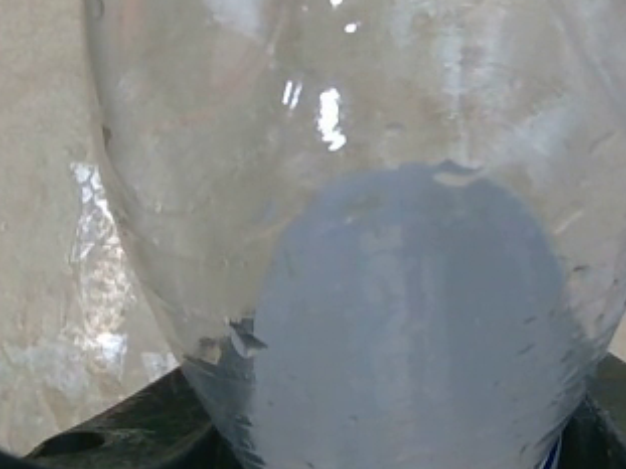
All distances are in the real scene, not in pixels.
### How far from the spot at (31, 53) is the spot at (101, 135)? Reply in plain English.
The segment joining the spot at (101, 135) and the spot at (31, 53) has a length of 3.2 centimeters.

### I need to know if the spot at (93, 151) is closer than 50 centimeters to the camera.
Yes.

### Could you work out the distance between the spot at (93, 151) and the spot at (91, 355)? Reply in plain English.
The distance from the spot at (93, 151) to the spot at (91, 355) is 6.0 centimeters.

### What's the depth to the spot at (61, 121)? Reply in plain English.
The distance between the lens and the spot at (61, 121) is 24.3 centimeters.

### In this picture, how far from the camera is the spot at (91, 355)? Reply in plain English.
In this image, the depth of the spot at (91, 355) is roughly 24.6 centimeters.

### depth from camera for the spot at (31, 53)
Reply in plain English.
The camera is separated from the spot at (31, 53) by 24.3 centimeters.

